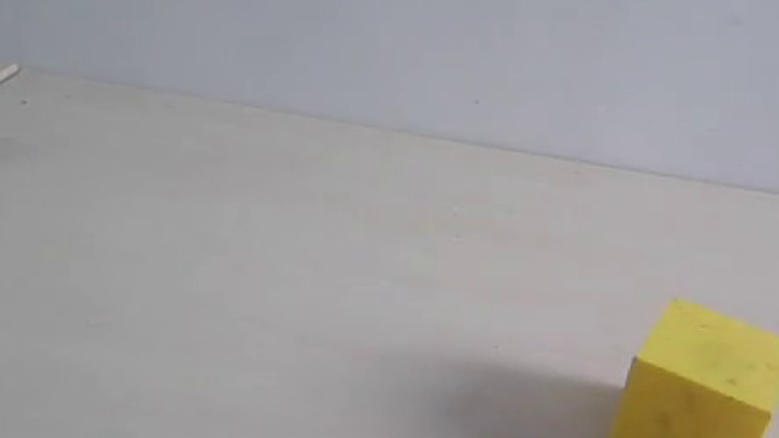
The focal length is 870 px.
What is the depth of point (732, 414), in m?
0.359
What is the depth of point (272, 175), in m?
0.585
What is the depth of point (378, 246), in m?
0.531
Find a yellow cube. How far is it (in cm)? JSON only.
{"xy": [707, 380], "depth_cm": 36.1}
